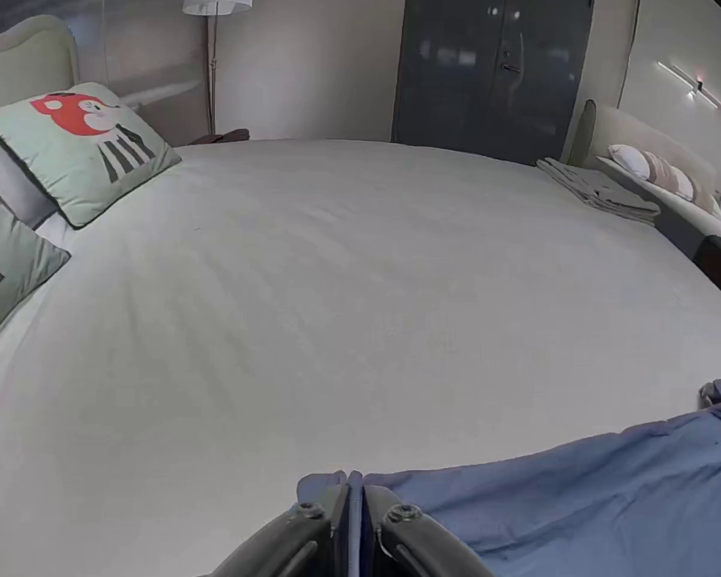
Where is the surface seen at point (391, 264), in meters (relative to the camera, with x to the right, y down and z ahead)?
(0.038, -0.030, 0.417)

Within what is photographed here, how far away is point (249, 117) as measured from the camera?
89.90 inches

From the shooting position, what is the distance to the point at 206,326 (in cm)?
31.0

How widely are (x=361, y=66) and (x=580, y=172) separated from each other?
181.7cm

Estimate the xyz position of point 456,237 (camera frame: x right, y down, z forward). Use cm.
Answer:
(14.4, -8.0, 49.7)

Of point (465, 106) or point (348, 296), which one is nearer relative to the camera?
point (348, 296)

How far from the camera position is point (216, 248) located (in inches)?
17.16

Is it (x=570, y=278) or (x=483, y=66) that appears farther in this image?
(x=483, y=66)

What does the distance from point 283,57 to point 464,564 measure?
270.4 centimetres

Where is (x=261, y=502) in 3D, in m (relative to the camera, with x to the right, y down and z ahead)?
(-0.065, 0.134, 0.180)

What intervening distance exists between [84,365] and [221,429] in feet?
0.581

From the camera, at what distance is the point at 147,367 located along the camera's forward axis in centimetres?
26.3

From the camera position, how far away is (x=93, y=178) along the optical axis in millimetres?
548

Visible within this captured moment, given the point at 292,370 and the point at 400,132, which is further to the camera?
the point at 400,132

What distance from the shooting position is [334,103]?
2.284 meters

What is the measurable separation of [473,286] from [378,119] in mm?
2354

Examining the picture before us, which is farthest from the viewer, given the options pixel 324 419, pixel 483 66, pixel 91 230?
pixel 483 66

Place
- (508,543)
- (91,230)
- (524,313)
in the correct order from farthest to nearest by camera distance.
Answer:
(91,230) > (524,313) > (508,543)

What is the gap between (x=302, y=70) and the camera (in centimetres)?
212.9

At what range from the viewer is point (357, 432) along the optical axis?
229mm

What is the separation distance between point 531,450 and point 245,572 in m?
0.240

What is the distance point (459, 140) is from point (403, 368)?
103.47 inches

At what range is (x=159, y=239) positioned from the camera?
0.462m
